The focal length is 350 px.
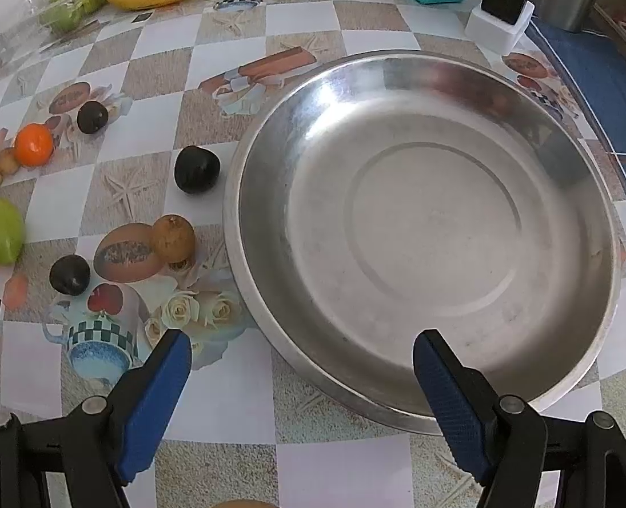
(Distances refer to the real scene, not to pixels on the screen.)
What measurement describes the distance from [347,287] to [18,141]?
28.2 centimetres

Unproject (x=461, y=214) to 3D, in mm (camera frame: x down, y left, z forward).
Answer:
(-24, -92, 202)

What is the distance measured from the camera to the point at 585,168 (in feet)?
0.580

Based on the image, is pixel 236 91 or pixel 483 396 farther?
pixel 236 91

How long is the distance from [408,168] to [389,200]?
0.029 m

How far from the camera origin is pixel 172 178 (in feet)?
0.710

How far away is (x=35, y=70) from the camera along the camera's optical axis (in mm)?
280

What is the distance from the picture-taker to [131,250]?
0.198 meters

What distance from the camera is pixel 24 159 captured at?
20.7cm

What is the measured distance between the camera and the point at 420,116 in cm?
22.7

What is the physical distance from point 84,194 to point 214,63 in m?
0.152

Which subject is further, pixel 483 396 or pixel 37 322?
pixel 37 322

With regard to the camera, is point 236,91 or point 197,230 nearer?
point 197,230

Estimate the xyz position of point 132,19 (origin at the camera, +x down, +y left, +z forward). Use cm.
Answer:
(-27.2, 20.8, 29.9)

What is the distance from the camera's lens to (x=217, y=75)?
251 mm

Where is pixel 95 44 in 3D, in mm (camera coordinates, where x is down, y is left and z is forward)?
(-236, 243, 286)

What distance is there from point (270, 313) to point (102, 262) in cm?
12.6

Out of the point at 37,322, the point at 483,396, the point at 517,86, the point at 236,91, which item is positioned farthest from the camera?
the point at 236,91

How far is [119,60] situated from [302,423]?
35.0 cm

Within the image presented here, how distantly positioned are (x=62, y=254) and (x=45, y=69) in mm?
270

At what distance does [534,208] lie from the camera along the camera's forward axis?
20.0 cm

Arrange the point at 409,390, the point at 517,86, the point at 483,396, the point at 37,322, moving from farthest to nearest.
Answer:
the point at 517,86, the point at 37,322, the point at 409,390, the point at 483,396

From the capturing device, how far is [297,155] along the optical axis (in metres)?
0.210
